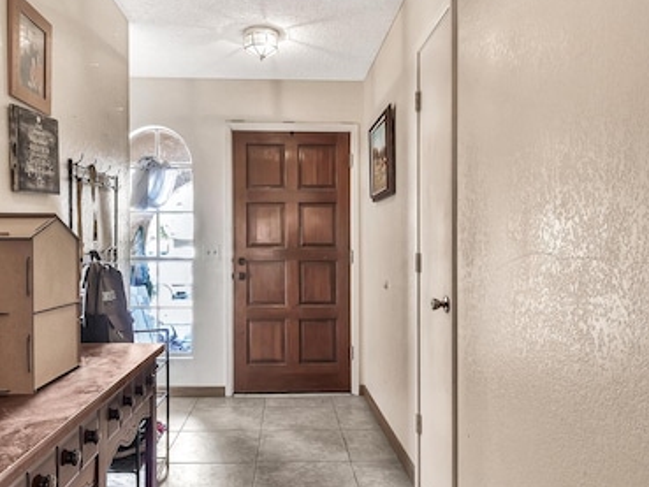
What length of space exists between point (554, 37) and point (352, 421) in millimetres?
2934

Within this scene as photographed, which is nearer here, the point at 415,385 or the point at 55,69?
the point at 55,69

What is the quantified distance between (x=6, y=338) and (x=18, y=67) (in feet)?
3.25

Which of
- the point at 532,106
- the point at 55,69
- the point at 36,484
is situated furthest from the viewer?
the point at 55,69

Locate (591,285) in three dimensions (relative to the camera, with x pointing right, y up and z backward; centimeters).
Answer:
(58, -9, -120)

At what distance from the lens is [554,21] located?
1.37m

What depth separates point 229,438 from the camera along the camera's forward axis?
10.7ft

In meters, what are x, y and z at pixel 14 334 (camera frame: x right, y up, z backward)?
(-0.81, -0.24, -1.34)

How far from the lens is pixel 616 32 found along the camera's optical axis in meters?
1.12

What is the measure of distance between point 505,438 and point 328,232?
2.87 m

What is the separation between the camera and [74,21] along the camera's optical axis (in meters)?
2.33

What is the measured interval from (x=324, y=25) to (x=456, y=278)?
1.97m

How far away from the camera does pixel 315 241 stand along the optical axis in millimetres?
4338

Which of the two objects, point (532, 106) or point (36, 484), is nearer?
point (36, 484)

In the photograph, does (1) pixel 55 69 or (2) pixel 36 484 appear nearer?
(2) pixel 36 484

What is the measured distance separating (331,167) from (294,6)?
60.7 inches

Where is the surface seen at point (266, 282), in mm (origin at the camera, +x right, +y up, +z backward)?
(-477, -318, -4283)

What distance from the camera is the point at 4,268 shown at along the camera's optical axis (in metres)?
1.35

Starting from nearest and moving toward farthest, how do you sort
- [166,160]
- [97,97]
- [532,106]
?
[532,106]
[97,97]
[166,160]

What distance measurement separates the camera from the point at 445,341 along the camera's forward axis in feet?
7.21

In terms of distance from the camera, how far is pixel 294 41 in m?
3.52

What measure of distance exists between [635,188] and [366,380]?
333 cm

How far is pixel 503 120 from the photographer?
166 centimetres
